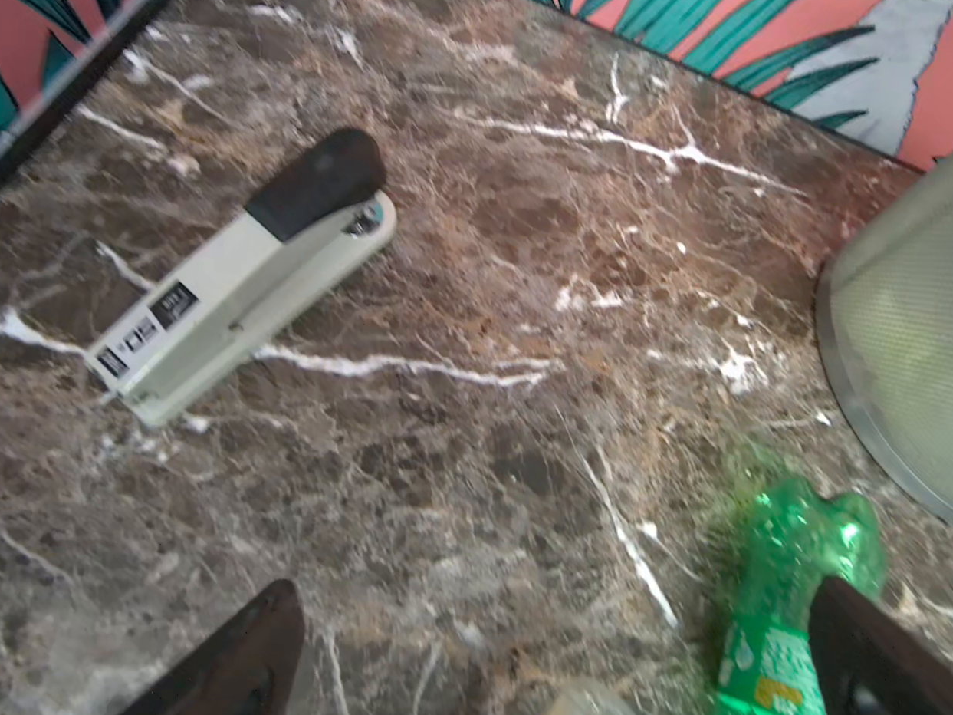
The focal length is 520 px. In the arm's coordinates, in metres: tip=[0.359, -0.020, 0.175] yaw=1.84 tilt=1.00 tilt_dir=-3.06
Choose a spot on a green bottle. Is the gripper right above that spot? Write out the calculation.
Green bottle: at (813, 538)
Spot straight below the gripper: (443, 615)
Error right in the picture ≈ 0.158 m
Error up in the picture ≈ 0.028 m
Picture right, in the arm's axes = (cos(yaw), sin(yaw)) = (cos(1.84), sin(1.84)) = (-0.266, 0.964)
Picture up, in the arm's axes = (-sin(yaw), cos(yaw)) = (-0.964, -0.266)
Move = error right * picture right + error up * picture up = 0.158 * (-0.266, 0.964) + 0.028 * (-0.964, -0.266) = (-0.069, 0.145) m
Target = tip + move = (0.359, -0.020) + (-0.069, 0.145) = (0.290, 0.125) m
Length of the move = sqrt((-0.069)^2 + 0.145^2) = 0.161 m
Lined up (within 0.02 m)? 0.161 >= 0.02, so no
